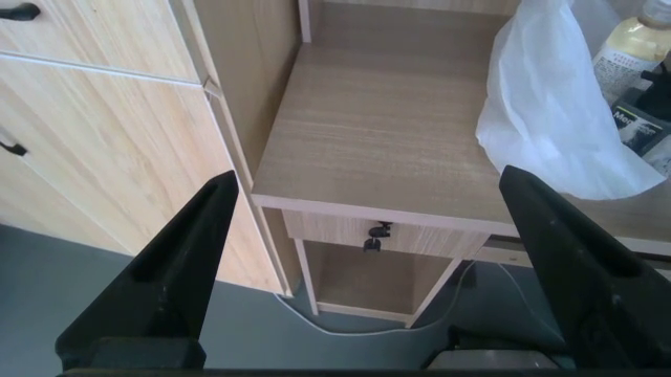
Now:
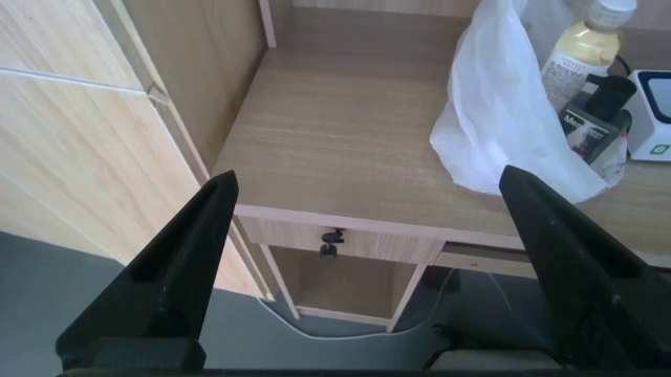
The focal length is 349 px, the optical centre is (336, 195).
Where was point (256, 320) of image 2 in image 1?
[274, 317]
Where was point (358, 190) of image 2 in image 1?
[405, 184]
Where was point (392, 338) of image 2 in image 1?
[409, 335]
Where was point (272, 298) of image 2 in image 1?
[290, 295]
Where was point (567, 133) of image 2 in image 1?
[619, 129]
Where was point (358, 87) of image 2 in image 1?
[396, 83]
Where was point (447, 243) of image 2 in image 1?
[491, 237]
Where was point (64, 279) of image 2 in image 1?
[80, 275]
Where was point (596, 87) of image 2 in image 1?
[649, 83]
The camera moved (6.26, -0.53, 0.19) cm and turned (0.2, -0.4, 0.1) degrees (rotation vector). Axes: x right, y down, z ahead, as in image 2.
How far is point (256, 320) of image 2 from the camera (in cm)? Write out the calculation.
Same point in image 1: (274, 317)
Lens distortion: small
Corrected for the turn = (274, 317) rotated by (-0.2, 0.4, -0.1) degrees = (277, 318)
Parallax in x = 277 - 256 = 21 px
Pixels from centre = 277 - 336 = -59 px
Depth = (focal length · move right - pixels from centre · move ahead) / parallax = (349 · 6.26 - (-59) · 0.19) / 21 = (2184.74 - (-11.21)) / 21 = 2195.95 / 21 = 104.6 cm
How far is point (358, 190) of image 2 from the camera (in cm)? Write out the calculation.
Same point in image 1: (405, 184)
Lens distortion: small
Corrected for the turn = (405, 184) rotated by (-0.2, 0.4, -0.1) degrees = (408, 185)
Parallax in x = 408 - 358 = 50 px
Pixels from centre = 408 - 336 = 72 px
Depth = (focal length · move right - pixels from centre · move ahead) / parallax = (349 · 6.26 - 72 · 0.19) / 50 = (2184.74 - 13.68) / 50 = 2171.06 / 50 = 43.4 cm
